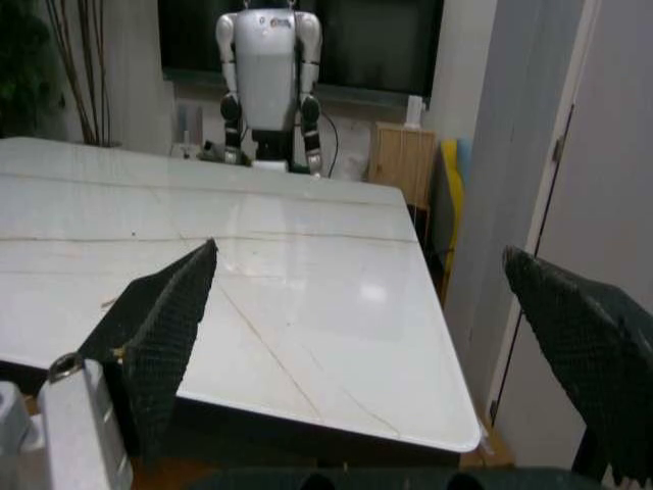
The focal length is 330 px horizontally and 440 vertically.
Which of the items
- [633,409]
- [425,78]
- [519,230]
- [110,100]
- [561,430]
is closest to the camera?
[633,409]

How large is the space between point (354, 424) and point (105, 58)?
10.087ft

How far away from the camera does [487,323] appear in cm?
125.3

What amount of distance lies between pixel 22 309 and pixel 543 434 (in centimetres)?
113.0

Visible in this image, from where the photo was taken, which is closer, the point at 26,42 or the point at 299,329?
the point at 299,329

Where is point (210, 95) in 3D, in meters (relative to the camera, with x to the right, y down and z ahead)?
(-0.861, -0.850, 2.505)

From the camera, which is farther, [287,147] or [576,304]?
[287,147]

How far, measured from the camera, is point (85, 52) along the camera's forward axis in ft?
7.675

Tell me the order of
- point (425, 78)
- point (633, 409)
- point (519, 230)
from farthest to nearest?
point (425, 78), point (519, 230), point (633, 409)

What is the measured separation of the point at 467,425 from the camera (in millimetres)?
305

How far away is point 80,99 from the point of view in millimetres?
2328

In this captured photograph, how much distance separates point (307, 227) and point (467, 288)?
114.9 centimetres

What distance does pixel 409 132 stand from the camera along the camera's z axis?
2160 mm

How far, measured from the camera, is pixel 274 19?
39.62 inches

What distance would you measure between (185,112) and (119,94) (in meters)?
0.963

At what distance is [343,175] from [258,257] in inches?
79.86

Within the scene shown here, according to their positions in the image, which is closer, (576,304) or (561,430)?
(576,304)

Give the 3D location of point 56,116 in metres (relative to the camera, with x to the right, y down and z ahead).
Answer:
(-2.187, -0.782, 2.683)

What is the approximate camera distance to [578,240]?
2.670 feet

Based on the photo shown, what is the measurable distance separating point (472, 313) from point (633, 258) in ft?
2.695

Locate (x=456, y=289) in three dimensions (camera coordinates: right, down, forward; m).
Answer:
(0.679, 0.171, 1.690)

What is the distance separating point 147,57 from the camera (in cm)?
249.9

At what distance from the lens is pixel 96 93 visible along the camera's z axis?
255.1cm
